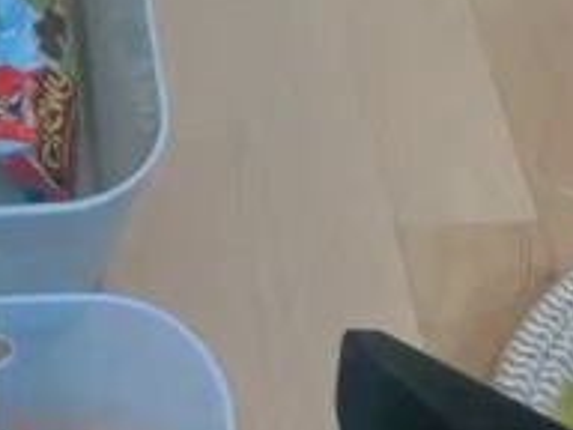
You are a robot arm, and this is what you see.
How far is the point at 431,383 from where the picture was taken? 9.5 centimeters
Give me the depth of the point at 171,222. 29.1 centimeters
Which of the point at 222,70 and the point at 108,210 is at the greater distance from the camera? the point at 222,70
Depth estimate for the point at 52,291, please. 23.4 centimeters
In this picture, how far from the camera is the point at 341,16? 34.8 centimeters
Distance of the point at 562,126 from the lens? 34.5 centimeters
